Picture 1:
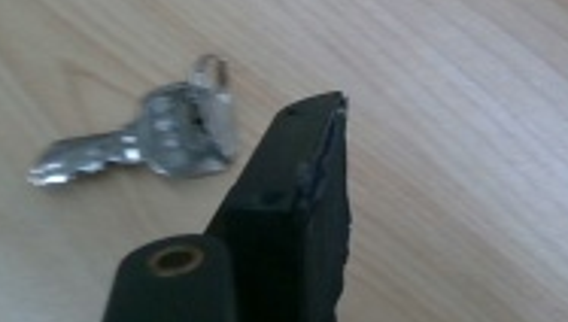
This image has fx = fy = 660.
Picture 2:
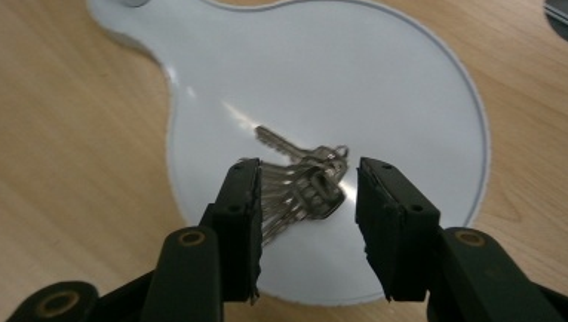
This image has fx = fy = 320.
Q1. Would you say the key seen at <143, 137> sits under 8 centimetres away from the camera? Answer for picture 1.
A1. no

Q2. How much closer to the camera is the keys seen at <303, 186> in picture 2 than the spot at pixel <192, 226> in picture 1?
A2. 3 centimetres

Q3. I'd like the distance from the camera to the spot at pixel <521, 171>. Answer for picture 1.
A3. 17 centimetres

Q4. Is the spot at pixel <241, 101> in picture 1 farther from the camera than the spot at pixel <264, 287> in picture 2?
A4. yes

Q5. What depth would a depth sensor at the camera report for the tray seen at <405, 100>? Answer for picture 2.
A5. 18 centimetres

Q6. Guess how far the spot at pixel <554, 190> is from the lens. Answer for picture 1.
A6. 17 centimetres

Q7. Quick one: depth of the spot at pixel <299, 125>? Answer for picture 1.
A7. 9 centimetres

